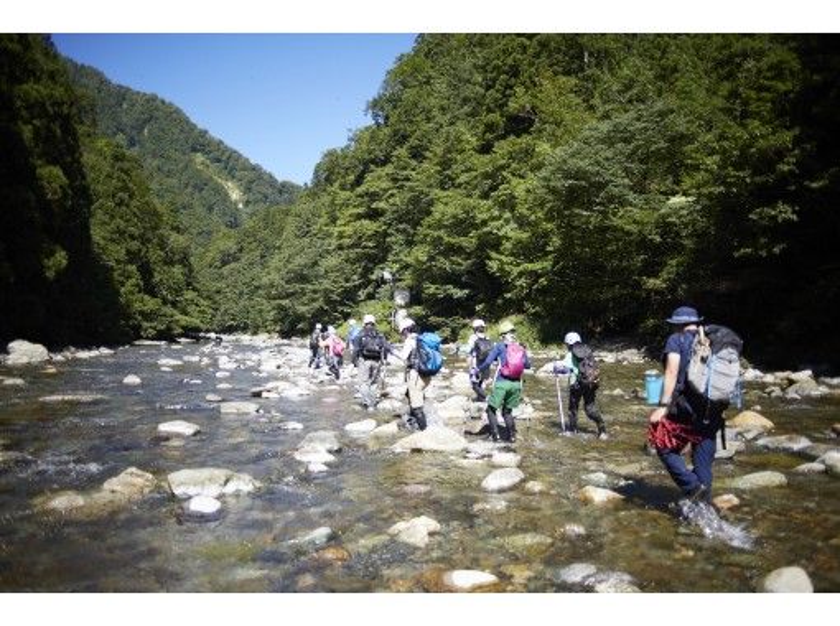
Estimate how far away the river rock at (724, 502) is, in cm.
632.4
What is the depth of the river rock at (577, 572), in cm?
461.3
